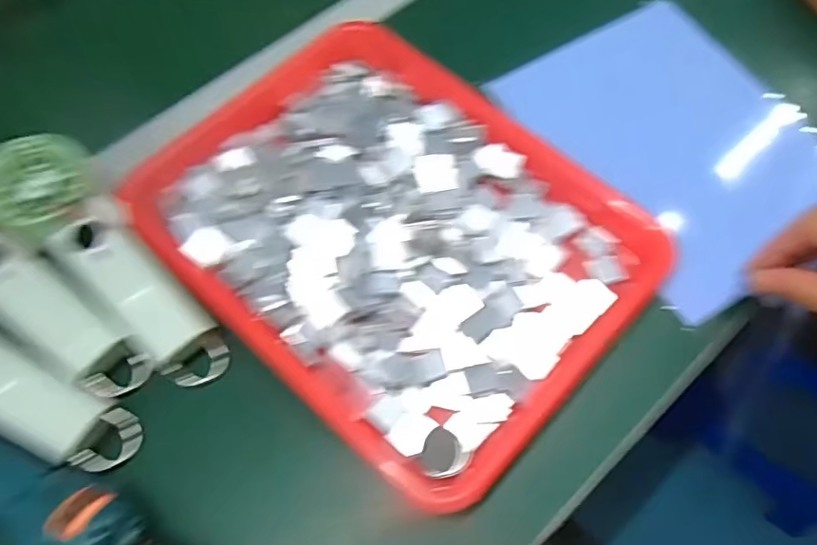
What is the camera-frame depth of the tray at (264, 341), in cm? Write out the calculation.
Opposite edges: (234, 94), (563, 406)
Actual size parallel to the image plane: about 32.6 cm
Size in pixels = sqrt((563 - 234)^2 + (406 - 94)^2) = 453 px
Focal length: about 540 px
Distance from the camera = focal length * actual size / size in pixels = 540 * 32.6 / 453 = 38.9 cm
